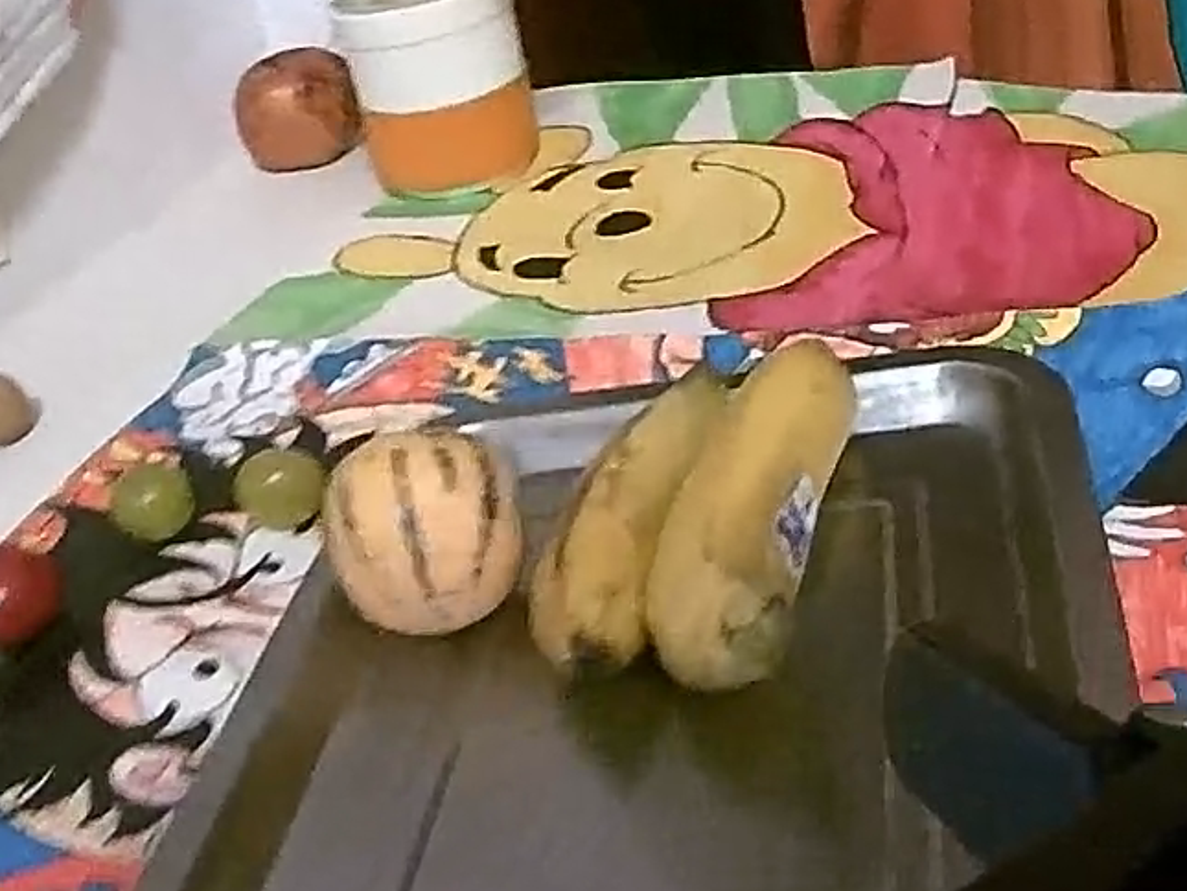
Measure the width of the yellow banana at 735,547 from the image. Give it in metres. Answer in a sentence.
The estimated width of the yellow banana at 735,547 is 0.034 metres.
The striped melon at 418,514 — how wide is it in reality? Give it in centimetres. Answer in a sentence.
The breadth of the striped melon at 418,514 is about 4.8 centimetres.
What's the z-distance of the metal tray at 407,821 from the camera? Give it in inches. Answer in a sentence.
The metal tray at 407,821 has a depth from the camera of 11.3 inches.
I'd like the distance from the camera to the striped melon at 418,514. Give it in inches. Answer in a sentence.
From the lens, the striped melon at 418,514 is about 12.6 inches away.
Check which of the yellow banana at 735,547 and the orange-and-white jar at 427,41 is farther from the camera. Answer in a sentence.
Ranking the yellow banana at 735,547 and the orange-and-white jar at 427,41 by depth, the farther comes out as the orange-and-white jar.
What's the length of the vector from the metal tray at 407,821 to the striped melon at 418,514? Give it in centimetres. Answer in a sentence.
The straight-line distance between the metal tray at 407,821 and the striped melon at 418,514 is 7.2 centimetres.
